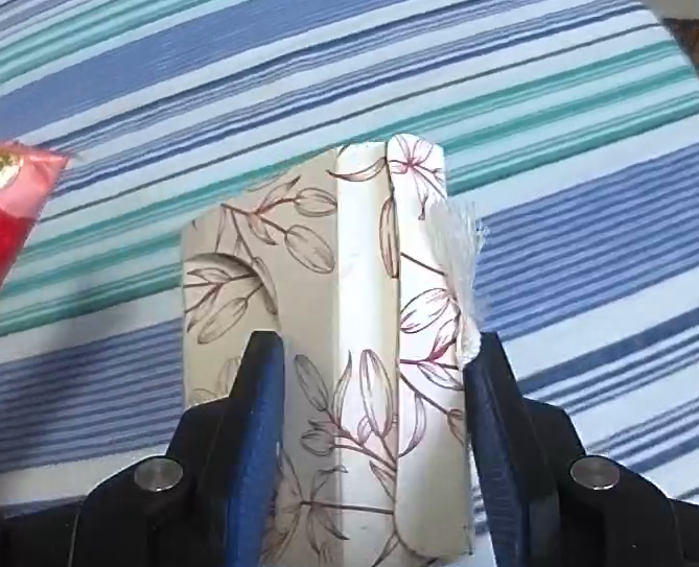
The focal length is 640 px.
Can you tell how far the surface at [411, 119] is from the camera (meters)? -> ~0.27 m.
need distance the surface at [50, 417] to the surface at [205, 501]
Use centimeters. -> ~19 cm.
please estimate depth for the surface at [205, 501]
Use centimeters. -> ~8 cm.
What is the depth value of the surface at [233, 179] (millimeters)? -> ~276 mm.
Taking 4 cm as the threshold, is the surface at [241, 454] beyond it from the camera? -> Yes.
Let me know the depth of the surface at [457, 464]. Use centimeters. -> ~11 cm.
